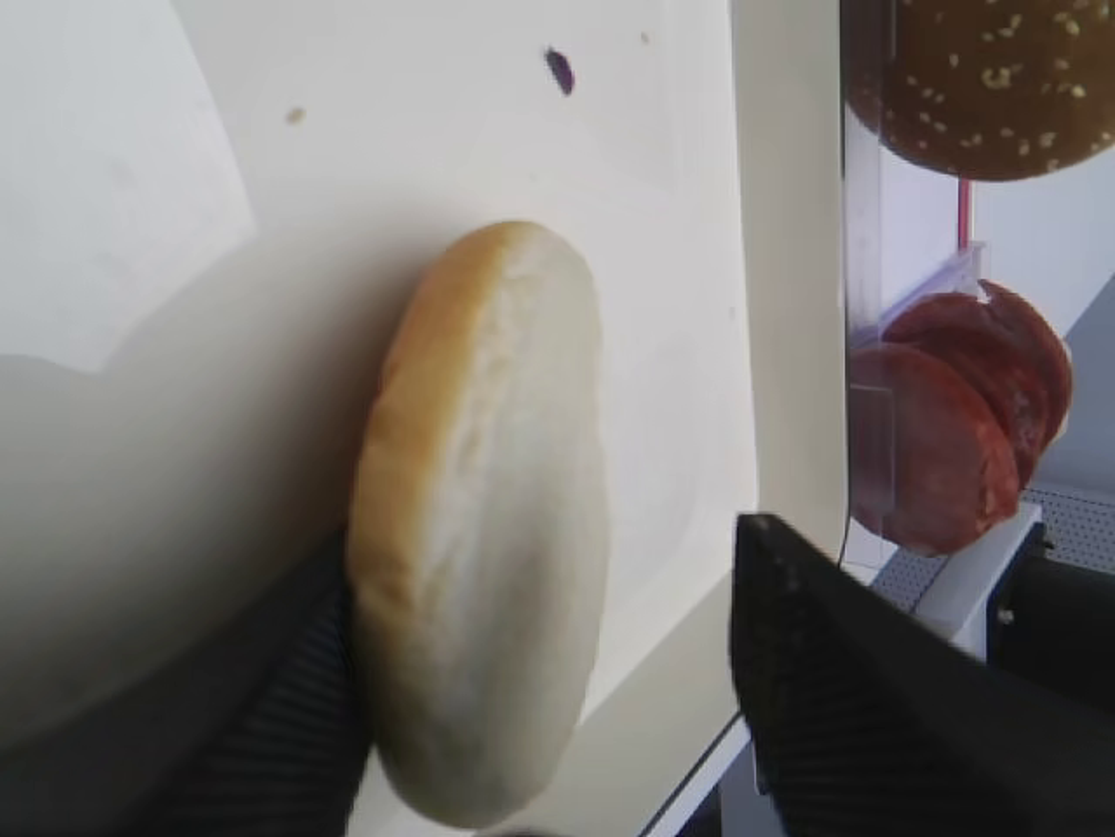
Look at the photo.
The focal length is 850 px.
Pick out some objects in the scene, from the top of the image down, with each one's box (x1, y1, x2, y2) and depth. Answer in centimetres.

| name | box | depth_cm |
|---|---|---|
| seeded burger bun | [843, 0, 1115, 181] | 20.3 |
| seeded burger bun | [347, 223, 610, 828] | 10.5 |
| red salami slice | [883, 281, 1073, 453] | 26.6 |
| red salami slice | [848, 344, 1019, 555] | 24.0 |

